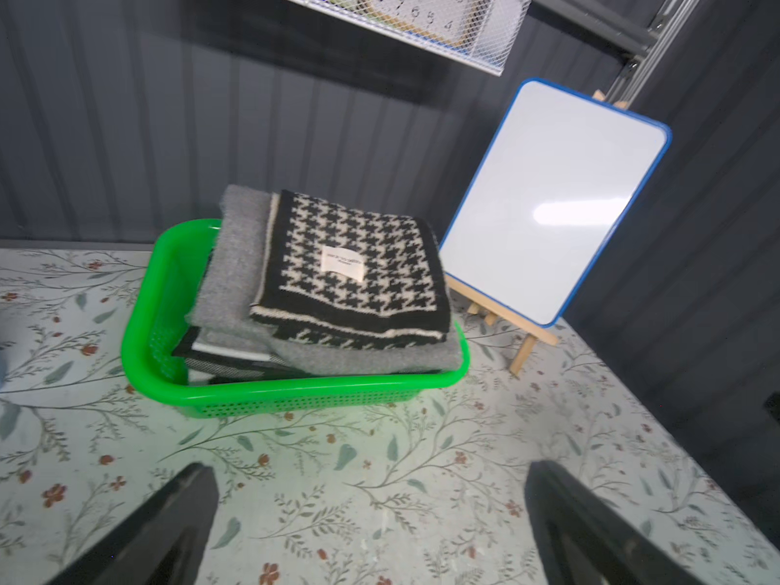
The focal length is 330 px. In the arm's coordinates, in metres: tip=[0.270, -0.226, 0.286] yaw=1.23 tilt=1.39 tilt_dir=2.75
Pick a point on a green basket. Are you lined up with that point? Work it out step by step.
Green basket: at (158, 325)
Where the gripper would land if lowered vertically: below the image
Offset right in the image: about -0.175 m
Offset up in the image: about 0.205 m
Image right, in the arm's axes = (cos(yaw), sin(yaw)) = (cos(1.23), sin(1.23)) = (0.334, 0.942)
Image up, in the arm's axes = (-sin(yaw), cos(yaw)) = (-0.942, 0.334)
Move = offset right * image right + offset up * image up = -0.175 * (0.334, 0.942) + 0.205 * (-0.942, 0.334) = (-0.252, -0.096) m
Goal = tip + move = (0.270, -0.226) + (-0.252, -0.096) = (0.018, -0.322) m
Distance to move = sqrt((-0.252)^2 + (-0.096)^2) = 0.270 m
Lined up (within 0.02 m)? 0.270 >= 0.02, so no
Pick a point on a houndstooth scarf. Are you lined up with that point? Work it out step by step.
Houndstooth scarf: at (385, 311)
Where the gripper would land if lowered vertically: below the image
Offset right in the image: about 0.050 m
Offset up in the image: about 0.211 m
Image right, in the arm's axes = (cos(yaw), sin(yaw)) = (cos(1.23), sin(1.23)) = (0.334, 0.942)
Image up, in the arm's axes = (-sin(yaw), cos(yaw)) = (-0.942, 0.334)
Move = offset right * image right + offset up * image up = 0.050 * (0.334, 0.942) + 0.211 * (-0.942, 0.334) = (-0.182, 0.118) m
Goal = tip + move = (0.270, -0.226) + (-0.182, 0.118) = (0.088, -0.108) m
Distance to move = sqrt((-0.182)^2 + 0.118^2) = 0.217 m
Lined up (within 0.02 m)? 0.217 >= 0.02, so no
